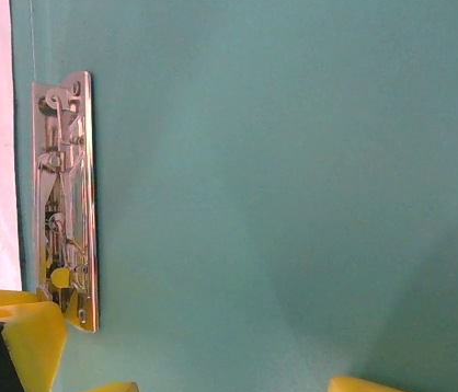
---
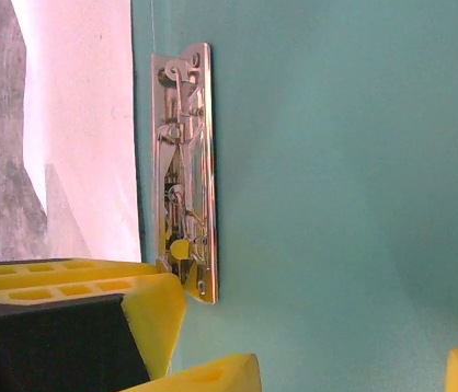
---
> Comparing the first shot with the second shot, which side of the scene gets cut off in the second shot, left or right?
Right.
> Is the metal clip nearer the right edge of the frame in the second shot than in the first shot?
Yes.
